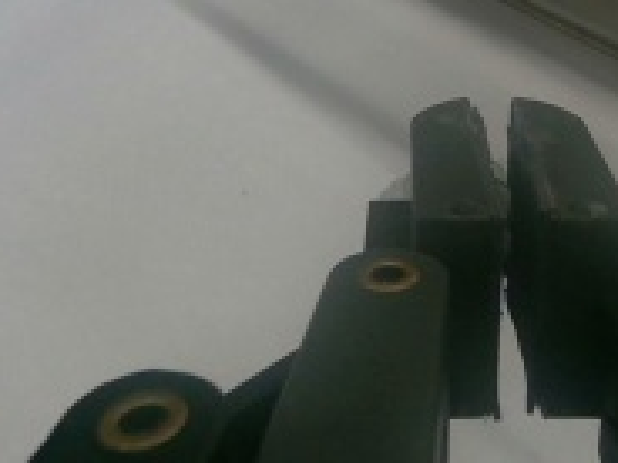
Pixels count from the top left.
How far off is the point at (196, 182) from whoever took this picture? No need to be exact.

Approximately 27cm.

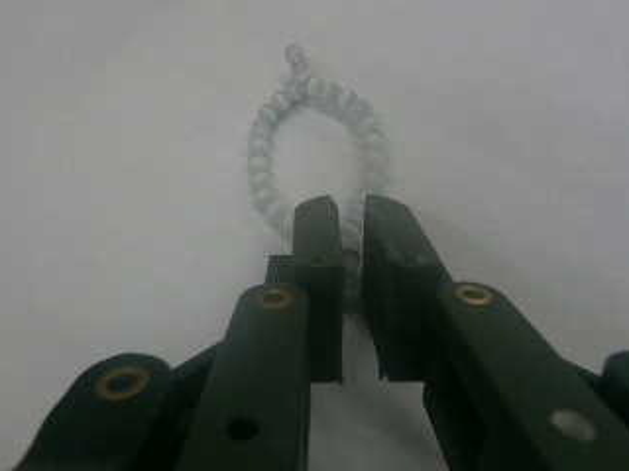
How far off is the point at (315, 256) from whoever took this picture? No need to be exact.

Approximately 8cm.

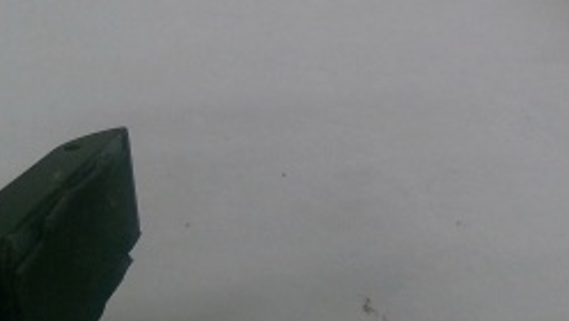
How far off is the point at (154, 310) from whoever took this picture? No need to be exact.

Approximately 13cm.

